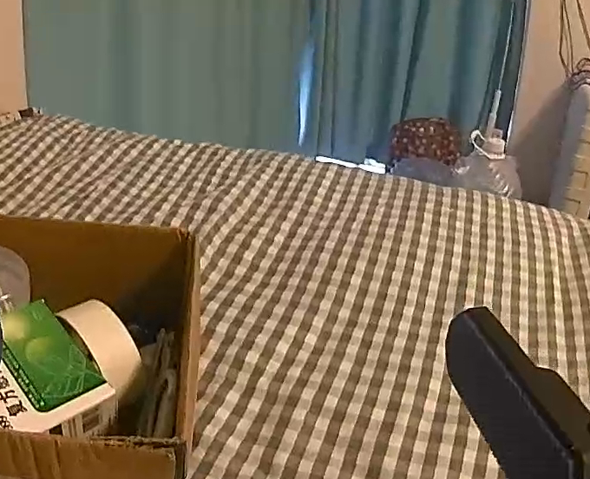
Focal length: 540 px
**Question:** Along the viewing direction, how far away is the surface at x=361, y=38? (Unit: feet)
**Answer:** 7.1

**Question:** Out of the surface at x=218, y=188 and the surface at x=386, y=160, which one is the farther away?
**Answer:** surface at x=386, y=160

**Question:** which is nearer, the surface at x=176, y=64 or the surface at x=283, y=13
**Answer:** surface at x=176, y=64

